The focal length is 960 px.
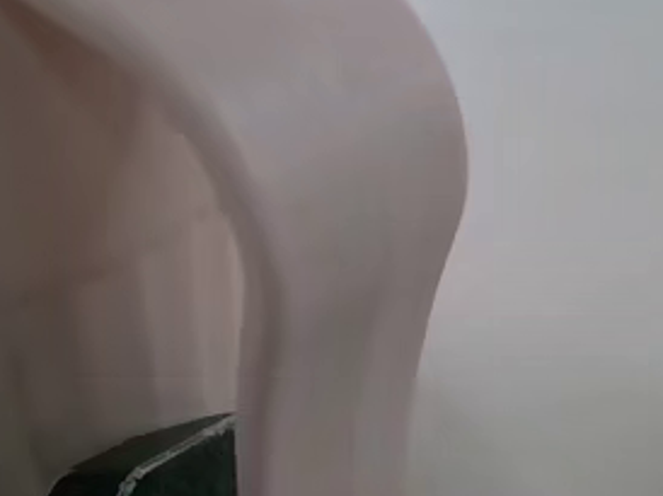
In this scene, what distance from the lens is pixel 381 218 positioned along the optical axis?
68 millimetres

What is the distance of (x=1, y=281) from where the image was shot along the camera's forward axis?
82 millimetres

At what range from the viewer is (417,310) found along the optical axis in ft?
0.260

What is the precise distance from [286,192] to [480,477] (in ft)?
0.247

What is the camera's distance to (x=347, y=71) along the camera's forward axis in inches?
2.73

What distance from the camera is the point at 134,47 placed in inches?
2.66

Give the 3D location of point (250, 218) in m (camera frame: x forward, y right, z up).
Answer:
(0.063, -0.005, 0.002)

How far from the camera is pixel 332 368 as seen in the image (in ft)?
0.244

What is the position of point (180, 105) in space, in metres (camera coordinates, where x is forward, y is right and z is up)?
(0.066, -0.010, 0.009)

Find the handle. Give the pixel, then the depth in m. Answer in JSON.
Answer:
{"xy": [337, 243], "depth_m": 0.066}

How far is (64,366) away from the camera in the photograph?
0.296ft

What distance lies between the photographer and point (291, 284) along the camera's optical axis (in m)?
0.065

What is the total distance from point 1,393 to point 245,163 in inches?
1.58
